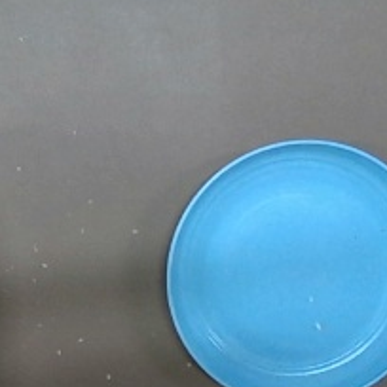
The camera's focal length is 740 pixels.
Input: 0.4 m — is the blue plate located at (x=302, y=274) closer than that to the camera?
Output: No
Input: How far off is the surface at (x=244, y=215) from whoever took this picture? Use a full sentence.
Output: The estimated depth of the surface at (x=244, y=215) from the camera is 0.548 m.
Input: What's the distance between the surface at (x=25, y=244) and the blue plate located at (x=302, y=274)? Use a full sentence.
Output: The surface at (x=25, y=244) and the blue plate located at (x=302, y=274) are 0.209 m apart.
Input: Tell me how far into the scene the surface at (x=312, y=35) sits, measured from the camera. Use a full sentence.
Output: In this image, the depth of the surface at (x=312, y=35) is roughly 0.551 m.
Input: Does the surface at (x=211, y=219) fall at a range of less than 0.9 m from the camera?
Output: Yes
